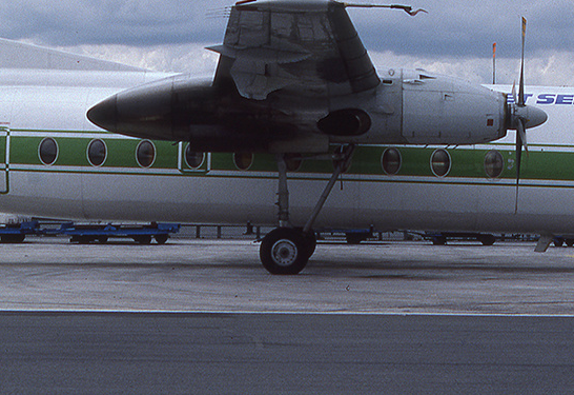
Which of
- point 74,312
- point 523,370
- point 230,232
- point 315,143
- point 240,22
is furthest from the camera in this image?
point 230,232

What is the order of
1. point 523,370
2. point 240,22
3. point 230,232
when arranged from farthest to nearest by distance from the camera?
point 230,232, point 240,22, point 523,370

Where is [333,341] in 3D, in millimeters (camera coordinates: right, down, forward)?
(483, 1499, 10196)

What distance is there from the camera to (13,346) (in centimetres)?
952

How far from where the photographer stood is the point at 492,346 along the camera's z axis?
10.0m

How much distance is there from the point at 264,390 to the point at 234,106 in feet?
32.8

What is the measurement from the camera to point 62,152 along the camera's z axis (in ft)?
61.4

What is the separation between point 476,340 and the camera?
10336 mm

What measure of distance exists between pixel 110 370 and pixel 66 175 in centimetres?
1088

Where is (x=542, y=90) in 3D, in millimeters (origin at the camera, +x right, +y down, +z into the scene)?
(5227, -2203, 19821)

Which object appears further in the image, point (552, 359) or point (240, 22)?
point (240, 22)

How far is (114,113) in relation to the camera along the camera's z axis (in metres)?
17.3

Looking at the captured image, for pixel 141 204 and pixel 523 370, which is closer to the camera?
pixel 523 370

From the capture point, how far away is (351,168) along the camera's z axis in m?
18.6

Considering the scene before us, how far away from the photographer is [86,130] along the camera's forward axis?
18717 mm

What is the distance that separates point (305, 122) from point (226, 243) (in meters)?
14.3

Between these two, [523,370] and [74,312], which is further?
[74,312]

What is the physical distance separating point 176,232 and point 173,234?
2126 mm

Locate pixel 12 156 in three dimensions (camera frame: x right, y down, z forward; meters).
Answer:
(-5.40, -0.80, 18.69)

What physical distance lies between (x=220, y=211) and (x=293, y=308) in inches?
251

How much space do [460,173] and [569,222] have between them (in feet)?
7.81

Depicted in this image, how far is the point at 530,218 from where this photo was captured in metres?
19.0

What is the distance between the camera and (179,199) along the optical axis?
1887cm
